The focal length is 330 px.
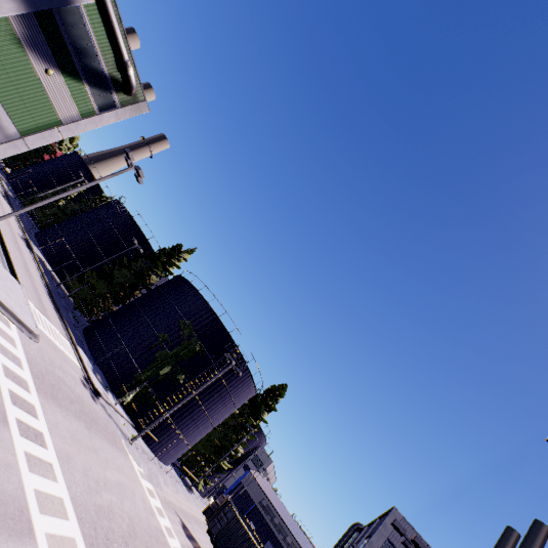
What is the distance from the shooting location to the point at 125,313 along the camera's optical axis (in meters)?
36.8

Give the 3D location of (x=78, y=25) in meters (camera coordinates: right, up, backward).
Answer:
(-14.03, 17.82, -22.55)

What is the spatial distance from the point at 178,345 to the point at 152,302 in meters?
6.53

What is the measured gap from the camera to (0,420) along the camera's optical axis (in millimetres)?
11029

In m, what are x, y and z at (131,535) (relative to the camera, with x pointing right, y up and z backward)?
(-6.75, -12.28, -16.05)

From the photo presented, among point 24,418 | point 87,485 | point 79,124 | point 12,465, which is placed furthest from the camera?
point 79,124

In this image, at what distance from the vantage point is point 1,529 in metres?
8.32

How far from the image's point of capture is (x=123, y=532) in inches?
604

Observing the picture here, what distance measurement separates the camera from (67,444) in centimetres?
1506

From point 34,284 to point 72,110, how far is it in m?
14.8

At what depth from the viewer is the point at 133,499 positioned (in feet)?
63.9

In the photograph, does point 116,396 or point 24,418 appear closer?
point 24,418

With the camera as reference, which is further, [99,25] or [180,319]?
[180,319]

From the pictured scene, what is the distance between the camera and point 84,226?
45946 millimetres

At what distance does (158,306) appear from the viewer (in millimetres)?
36633

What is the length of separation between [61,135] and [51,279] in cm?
1878

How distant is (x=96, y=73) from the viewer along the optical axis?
2489 centimetres

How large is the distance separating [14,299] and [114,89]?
18.2m

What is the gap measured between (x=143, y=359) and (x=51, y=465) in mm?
21042

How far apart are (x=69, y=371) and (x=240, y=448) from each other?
3643cm

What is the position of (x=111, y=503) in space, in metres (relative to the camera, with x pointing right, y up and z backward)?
(-7.70, -10.75, -15.92)

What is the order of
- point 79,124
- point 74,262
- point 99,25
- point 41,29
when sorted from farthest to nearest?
point 74,262
point 79,124
point 99,25
point 41,29

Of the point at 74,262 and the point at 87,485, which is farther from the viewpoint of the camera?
the point at 74,262
